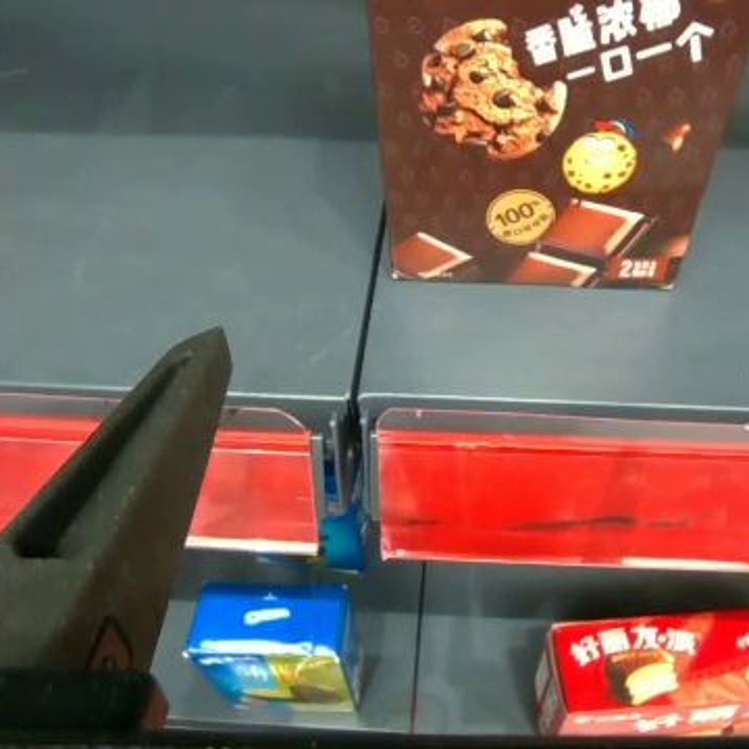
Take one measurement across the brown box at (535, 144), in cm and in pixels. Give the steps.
True span ~ 9.2 cm
Endpoints: (381, 144), (720, 144)
Span in pixels = 720 - 381 = 339 px
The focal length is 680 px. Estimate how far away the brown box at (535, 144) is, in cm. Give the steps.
Distance = focal length * true span / span in pixels = 680 * 9.2 / 339 = 18.5 cm
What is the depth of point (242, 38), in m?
0.323
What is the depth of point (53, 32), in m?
0.329
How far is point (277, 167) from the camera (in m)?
0.262
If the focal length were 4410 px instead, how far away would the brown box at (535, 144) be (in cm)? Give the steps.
Distance = focal length * true span / span in pixels = 4410 * 9.2 / 339 = 119.7 cm
